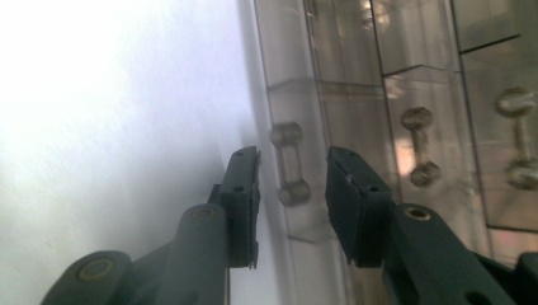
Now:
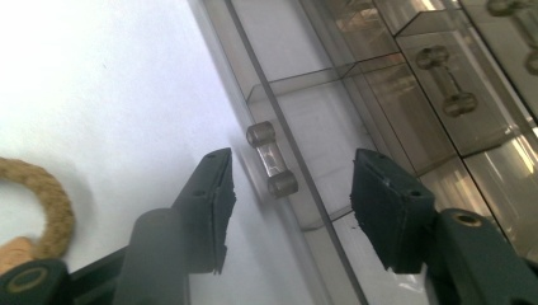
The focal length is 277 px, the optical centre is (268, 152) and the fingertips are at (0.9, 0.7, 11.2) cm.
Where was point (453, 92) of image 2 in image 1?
[425, 160]
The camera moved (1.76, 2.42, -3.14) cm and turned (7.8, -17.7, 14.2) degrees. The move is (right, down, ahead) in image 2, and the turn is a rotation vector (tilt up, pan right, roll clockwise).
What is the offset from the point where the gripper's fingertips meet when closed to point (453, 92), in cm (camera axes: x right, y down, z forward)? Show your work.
Match in image 1: (425, 160)
Lens distortion: small
Without the rotation = (425, 160) rotated by (-7.8, 17.7, -14.2) degrees = (569, 143)
Shift in x = 569 - 453 = 116 px
Pixels from centre = 569 - 268 = 301 px
Depth = (focal length × move right - pixels from centre × move ahead) / shift = (277 × 1.76 - 301 × (-3.14)) / 116 = (487.52 - (-945.14)) / 116 = 1432.66 / 116 = 12.4 cm
Right of the camera = (x - centre x) × depth / focal length = (453 - 268) × 12.4 / 277 = 8.3 cm
Down from the camera = (y - centre y) × depth / focal length = (92 - 152) × 12.4 / 277 = -2.7 cm
From the fingertips = (right, down, depth) - fingertips = (8.3, -2.7, 12.4) - (0.9, 0.7, 11.2) = (7.4, -3.4, 1.2) cm
Would closing now pinch that exact spot? no
